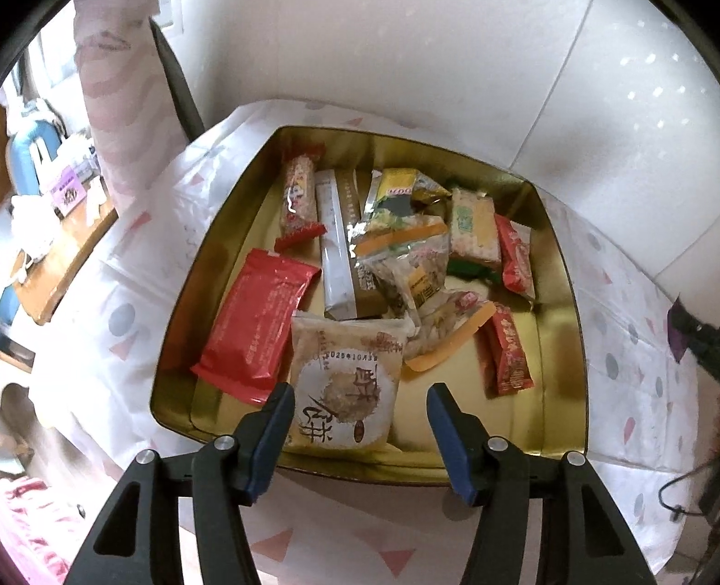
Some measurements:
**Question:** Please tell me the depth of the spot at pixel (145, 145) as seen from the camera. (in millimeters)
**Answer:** Approx. 288 millimeters

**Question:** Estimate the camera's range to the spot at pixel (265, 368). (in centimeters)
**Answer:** Approx. 15.9 centimeters

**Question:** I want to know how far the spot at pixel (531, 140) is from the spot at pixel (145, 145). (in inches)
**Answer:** Approx. 21.4 inches

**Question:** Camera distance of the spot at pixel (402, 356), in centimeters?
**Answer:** Approx. 16.2 centimeters

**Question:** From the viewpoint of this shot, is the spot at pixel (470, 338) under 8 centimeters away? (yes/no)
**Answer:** No

